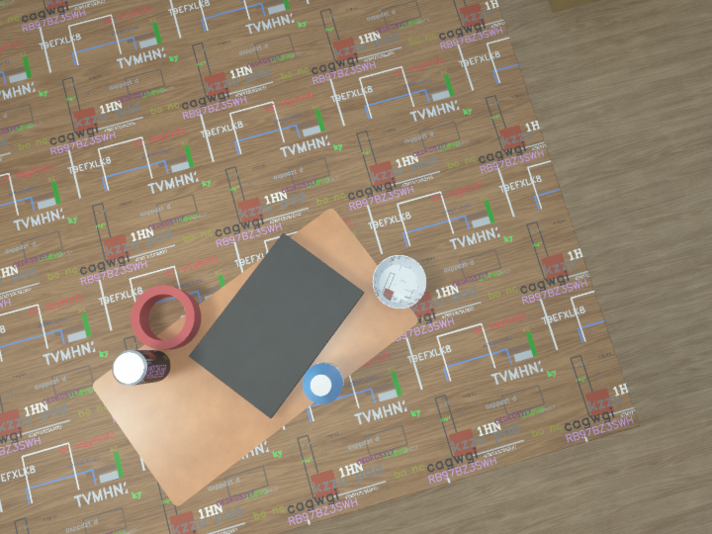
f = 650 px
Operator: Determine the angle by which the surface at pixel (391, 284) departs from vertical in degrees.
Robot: 90
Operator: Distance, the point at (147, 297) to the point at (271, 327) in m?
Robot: 0.208
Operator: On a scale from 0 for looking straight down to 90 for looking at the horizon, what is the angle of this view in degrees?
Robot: 8
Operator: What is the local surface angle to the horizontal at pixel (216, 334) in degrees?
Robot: 0
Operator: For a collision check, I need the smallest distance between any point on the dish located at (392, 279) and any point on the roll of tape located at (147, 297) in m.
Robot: 0.297
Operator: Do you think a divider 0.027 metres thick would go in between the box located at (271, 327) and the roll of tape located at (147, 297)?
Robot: No
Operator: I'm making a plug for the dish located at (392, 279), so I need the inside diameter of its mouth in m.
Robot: 0.088
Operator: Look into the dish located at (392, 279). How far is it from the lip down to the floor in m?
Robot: 0.029
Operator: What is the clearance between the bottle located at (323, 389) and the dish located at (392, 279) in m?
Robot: 0.130
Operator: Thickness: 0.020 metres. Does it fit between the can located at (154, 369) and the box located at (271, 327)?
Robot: Yes
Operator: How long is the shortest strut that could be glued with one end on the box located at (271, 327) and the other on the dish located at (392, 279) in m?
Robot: 0.017
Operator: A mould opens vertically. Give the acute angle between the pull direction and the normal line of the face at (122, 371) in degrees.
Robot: 0
